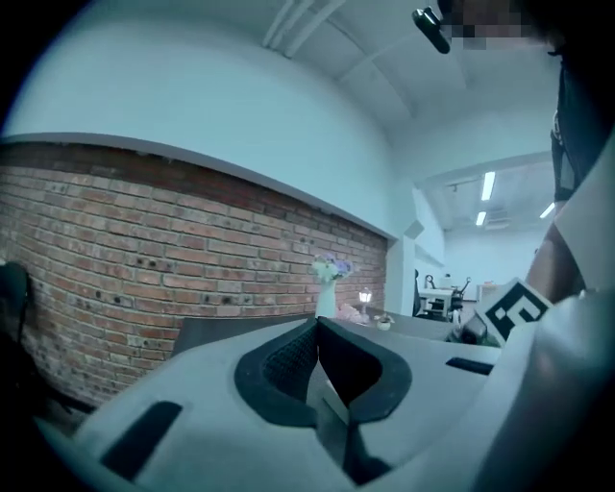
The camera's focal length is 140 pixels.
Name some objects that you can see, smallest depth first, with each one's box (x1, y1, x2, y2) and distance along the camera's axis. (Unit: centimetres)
- small potted plant: [374, 313, 395, 331], 61.0 cm
- white vase: [316, 281, 336, 318], 63.4 cm
- purple flower bouquet: [312, 253, 354, 283], 63.7 cm
- small lantern lamp: [359, 287, 372, 315], 78.9 cm
- black chair: [426, 275, 447, 320], 174.8 cm
- white desk: [419, 288, 454, 316], 199.8 cm

